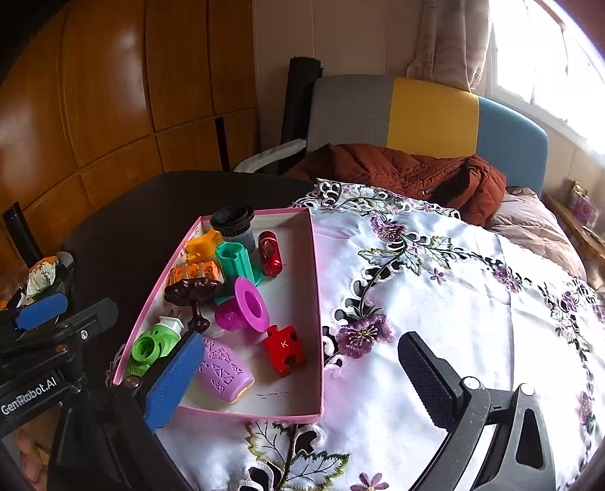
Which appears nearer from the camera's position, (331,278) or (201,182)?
(331,278)

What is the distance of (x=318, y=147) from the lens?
38.49 inches

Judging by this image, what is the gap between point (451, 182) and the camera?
1.848ft

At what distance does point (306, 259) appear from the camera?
302 millimetres

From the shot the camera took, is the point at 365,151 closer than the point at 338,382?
No

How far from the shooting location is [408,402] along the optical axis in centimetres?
15.9

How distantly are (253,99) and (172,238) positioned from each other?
130.5 centimetres

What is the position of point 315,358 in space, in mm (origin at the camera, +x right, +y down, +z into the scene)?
(13, 85, 197)

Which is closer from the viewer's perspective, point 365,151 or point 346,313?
point 346,313

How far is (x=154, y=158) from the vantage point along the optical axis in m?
0.804

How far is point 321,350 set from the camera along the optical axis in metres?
0.174

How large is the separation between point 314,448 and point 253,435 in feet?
0.162

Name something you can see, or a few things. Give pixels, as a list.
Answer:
- crowded pink box [314, 302]

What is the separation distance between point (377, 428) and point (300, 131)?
3.993 feet

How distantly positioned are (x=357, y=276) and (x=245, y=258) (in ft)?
0.461

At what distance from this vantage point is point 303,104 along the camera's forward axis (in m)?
0.975

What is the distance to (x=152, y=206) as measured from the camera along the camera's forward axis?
0.504 m

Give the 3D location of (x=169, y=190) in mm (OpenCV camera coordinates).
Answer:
(-384, -214, 576)
